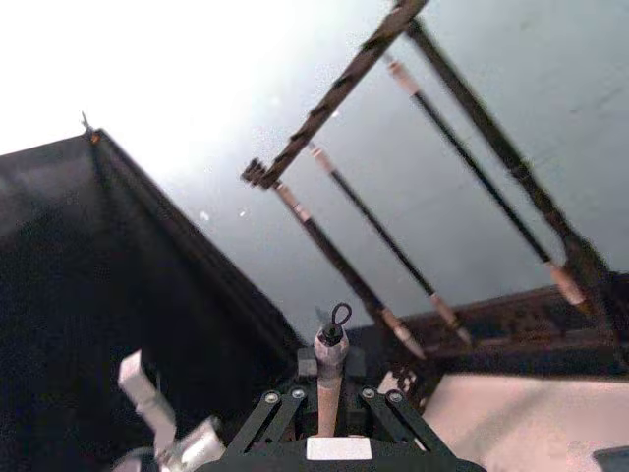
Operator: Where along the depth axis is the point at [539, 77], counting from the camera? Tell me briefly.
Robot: About 36.6 centimetres from the camera.
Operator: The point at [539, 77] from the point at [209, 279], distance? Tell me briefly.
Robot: About 95.1 centimetres apart.
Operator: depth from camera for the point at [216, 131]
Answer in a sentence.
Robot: It's about 78.0 centimetres away.
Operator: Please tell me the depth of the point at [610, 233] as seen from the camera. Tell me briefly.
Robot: 41.0 centimetres or so.
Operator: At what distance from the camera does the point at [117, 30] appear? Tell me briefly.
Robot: Depth: 79.0 centimetres.
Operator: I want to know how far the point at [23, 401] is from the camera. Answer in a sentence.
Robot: I'd say 82.4 centimetres.
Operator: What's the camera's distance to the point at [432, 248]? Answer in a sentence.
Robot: The camera is 59.3 centimetres from the point at [432, 248].
